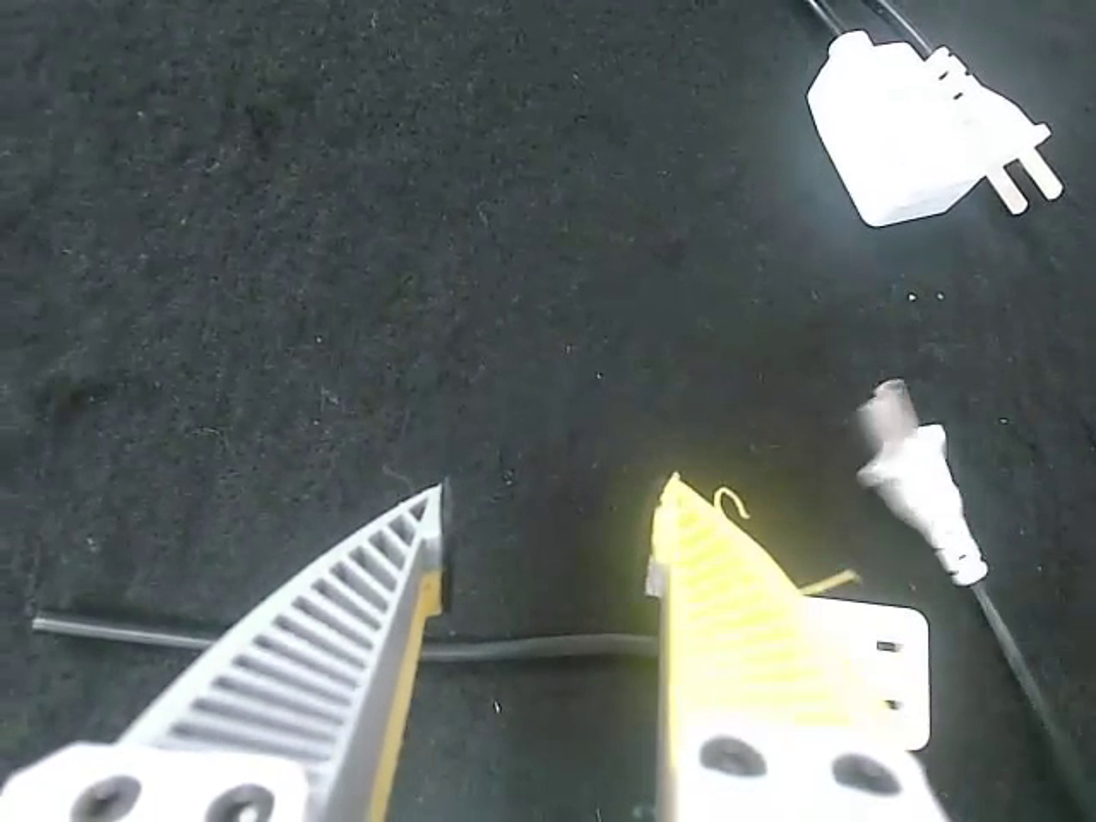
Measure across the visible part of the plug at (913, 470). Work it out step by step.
True size ≈ 4.6 cm
Opposite edges: (860, 407), (981, 549)
Size in the image = √((981 − 860)² + (549 − 407)²) = 187 px
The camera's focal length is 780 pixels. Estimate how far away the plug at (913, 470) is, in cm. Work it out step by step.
Depth = focal length × true size / size in the image = 780 × 4.6 / 187 = 19.2 cm
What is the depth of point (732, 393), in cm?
20.2
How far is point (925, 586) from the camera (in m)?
0.194
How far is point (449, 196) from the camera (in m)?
0.206
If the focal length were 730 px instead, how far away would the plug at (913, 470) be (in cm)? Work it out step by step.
Depth = focal length × true size / size in the image = 730 × 4.6 / 187 = 18.0 cm
